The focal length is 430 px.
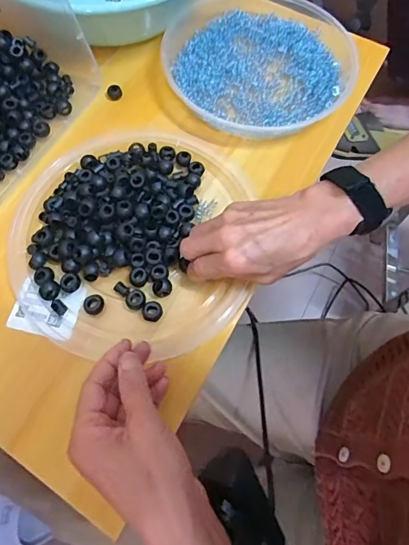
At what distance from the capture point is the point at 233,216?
35.2 cm

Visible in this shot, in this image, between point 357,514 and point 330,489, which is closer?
point 357,514

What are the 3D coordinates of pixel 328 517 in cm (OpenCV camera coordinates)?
(10.8, 20.3, 42.5)

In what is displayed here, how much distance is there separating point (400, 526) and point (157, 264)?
25.6 cm

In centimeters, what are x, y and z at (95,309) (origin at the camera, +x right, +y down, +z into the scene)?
(-9.6, 2.5, 38.9)

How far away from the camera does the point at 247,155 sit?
459mm

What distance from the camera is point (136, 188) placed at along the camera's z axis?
42.7 cm

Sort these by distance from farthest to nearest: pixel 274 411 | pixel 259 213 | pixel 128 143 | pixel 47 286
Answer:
pixel 274 411, pixel 128 143, pixel 47 286, pixel 259 213

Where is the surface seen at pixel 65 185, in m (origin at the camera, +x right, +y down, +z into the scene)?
(-0.142, -0.095, 0.426)

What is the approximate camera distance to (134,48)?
1.630 feet

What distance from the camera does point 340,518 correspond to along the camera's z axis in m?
0.404

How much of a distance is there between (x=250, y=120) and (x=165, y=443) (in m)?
0.340

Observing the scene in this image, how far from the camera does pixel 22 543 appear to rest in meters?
0.765

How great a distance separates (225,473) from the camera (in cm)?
32.2

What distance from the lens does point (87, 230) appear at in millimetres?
400

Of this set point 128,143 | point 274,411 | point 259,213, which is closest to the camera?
point 259,213

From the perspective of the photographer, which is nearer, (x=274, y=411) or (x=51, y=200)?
(x=51, y=200)

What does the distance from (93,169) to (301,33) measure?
315mm

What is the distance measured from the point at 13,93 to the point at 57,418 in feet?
1.089

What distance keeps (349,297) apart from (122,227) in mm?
652

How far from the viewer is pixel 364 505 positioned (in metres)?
0.370

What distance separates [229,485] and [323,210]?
0.207m

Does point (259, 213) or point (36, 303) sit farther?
point (36, 303)
